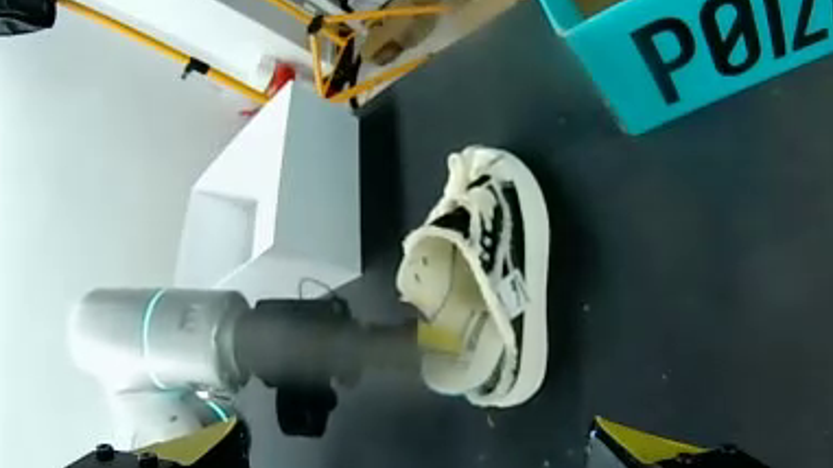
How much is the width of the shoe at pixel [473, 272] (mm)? 131 millimetres
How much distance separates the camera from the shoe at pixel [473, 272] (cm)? 38.6 centimetres
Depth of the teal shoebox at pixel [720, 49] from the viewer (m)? 0.286 metres
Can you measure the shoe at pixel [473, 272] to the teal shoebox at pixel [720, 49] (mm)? 287 millimetres
